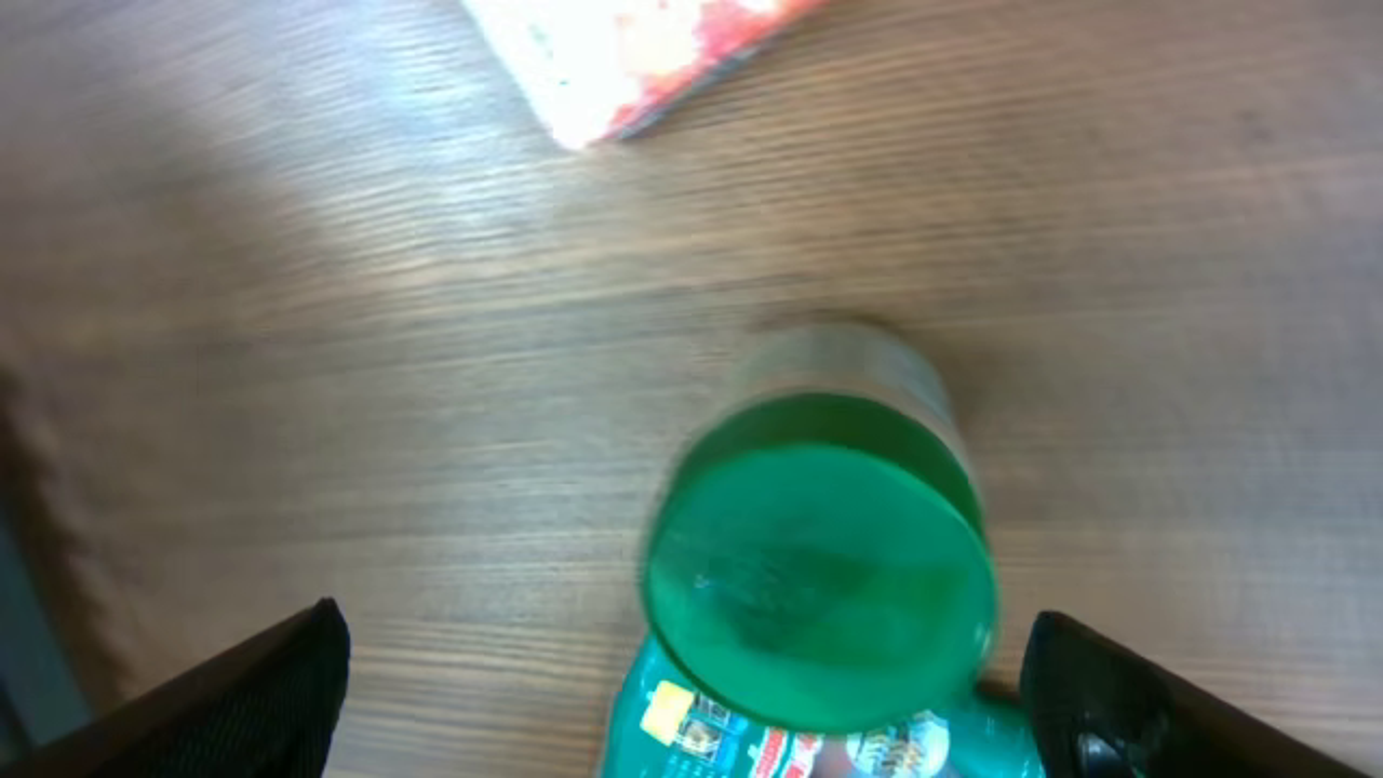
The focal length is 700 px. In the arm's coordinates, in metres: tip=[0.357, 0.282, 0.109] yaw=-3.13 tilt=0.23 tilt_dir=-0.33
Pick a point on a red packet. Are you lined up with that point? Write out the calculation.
Red packet: pixel (608, 57)
Where the gripper would land: (723, 523)
Gap right in the image ≈ -0.039 m
Gap up in the image ≈ 0.080 m
Image right, in the arm's axes = (cos(yaw), sin(yaw)) = (cos(-3.13), sin(-3.13)) = (-1.000, -0.012)
Image up, in the arm's axes = (-sin(yaw), cos(yaw)) = (0.012, -1.000)
Move = gap right · image right + gap up · image up = -0.039 · (-1.000, -0.012) + 0.080 · (0.012, -1.000) = (0.040, -0.080) m
New position = tip + move = (0.357, 0.282) + (0.040, -0.080) = (0.397, 0.202) m
Distance to move = √(0.040² + (-0.080)²) = 0.089 m
Lined up (within 0.02 m)? 0.089 ≥ 0.02, so no
